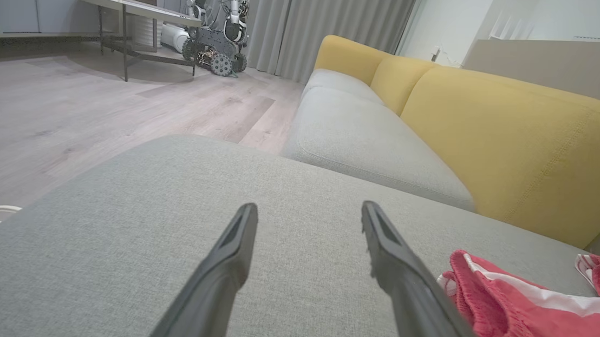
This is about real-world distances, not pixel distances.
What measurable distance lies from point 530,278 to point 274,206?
38.4cm

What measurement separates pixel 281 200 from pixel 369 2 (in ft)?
11.88

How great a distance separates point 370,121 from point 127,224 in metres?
0.95

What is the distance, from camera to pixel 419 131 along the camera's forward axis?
1319 millimetres

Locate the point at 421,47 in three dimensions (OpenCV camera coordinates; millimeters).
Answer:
(1150, -1148, 2536)

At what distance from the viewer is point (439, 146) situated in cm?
108.8

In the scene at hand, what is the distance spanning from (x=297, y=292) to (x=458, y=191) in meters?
0.67

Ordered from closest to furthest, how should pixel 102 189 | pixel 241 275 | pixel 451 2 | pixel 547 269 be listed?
pixel 241 275 < pixel 102 189 < pixel 547 269 < pixel 451 2

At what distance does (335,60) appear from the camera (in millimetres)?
2752

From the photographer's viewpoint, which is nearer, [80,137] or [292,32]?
[80,137]

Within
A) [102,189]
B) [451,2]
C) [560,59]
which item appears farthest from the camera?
[451,2]

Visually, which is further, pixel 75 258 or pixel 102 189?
pixel 102 189

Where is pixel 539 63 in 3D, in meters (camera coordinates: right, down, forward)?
(1.033, -0.460, 1.109)

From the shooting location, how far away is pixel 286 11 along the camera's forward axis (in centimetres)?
335.6

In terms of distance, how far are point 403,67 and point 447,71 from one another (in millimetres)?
598

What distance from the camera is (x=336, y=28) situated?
3.39m

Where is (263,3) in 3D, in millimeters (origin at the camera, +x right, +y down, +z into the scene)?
(-441, -2001, 3336)

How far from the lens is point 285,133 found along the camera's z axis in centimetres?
175.4

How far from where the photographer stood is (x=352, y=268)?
287 millimetres

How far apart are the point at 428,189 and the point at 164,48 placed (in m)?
3.33

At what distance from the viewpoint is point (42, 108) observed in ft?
3.89

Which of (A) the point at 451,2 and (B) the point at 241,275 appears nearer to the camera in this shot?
(B) the point at 241,275

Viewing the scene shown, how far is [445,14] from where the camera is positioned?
2208 millimetres
